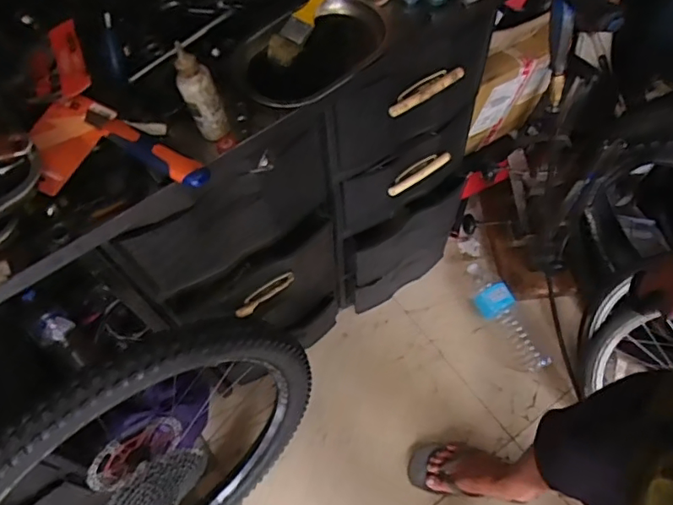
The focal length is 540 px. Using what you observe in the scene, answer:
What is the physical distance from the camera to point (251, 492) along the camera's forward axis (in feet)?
4.138

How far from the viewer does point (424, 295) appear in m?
1.470

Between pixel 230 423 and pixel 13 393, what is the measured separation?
1.589ft

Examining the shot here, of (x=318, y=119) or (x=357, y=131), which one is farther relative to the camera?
(x=357, y=131)

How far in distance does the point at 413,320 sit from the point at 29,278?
1.021 metres

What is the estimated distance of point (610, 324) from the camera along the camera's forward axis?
4.039 ft

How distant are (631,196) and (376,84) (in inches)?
43.90

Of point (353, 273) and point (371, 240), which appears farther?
point (353, 273)

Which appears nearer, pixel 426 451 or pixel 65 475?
pixel 65 475

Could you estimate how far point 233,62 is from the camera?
71.3 centimetres

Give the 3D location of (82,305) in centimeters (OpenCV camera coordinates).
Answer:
(-60.7, 12.5, 128.9)

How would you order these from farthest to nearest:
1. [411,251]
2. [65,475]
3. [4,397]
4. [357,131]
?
[411,251]
[65,475]
[4,397]
[357,131]

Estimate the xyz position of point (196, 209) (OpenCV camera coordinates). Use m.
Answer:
(-0.184, -0.057, 0.708)

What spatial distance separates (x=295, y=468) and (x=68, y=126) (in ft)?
3.063

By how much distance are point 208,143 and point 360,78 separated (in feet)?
0.710

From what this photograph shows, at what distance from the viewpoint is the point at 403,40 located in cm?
73.2

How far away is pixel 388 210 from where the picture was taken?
1.072 metres

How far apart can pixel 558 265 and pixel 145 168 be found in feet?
3.436

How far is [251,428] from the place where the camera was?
4.230 feet

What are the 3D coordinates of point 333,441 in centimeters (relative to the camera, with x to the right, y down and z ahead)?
(-0.6, 43.9, 128.2)

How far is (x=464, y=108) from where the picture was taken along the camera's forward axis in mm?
972

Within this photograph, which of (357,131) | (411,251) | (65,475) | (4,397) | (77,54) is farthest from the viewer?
(411,251)

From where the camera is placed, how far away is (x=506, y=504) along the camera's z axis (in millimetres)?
1216
